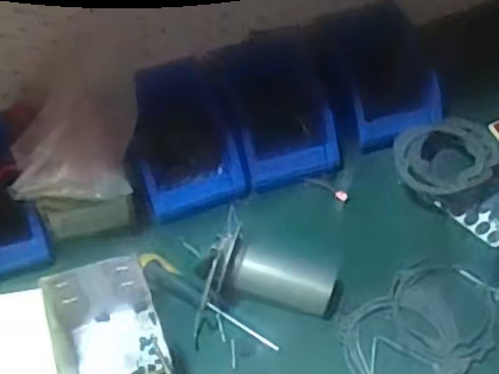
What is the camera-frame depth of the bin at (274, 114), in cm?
86.4
